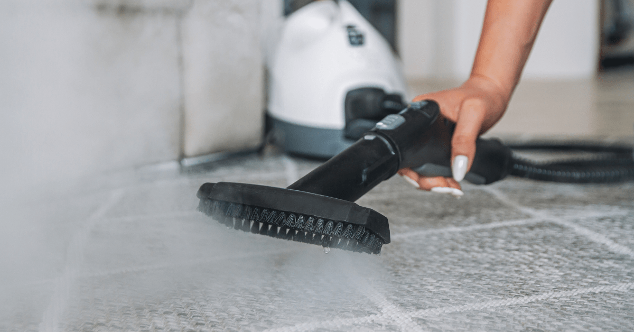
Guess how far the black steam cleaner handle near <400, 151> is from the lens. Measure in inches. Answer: About 35.7 inches from the camera.
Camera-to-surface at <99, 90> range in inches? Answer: I'd estimate 50.7 inches.
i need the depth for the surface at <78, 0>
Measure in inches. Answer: Close to 47.6 inches.
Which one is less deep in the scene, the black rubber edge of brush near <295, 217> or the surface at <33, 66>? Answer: Closer: the black rubber edge of brush near <295, 217>
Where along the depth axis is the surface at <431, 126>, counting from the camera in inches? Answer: I'd estimate 37.3 inches.
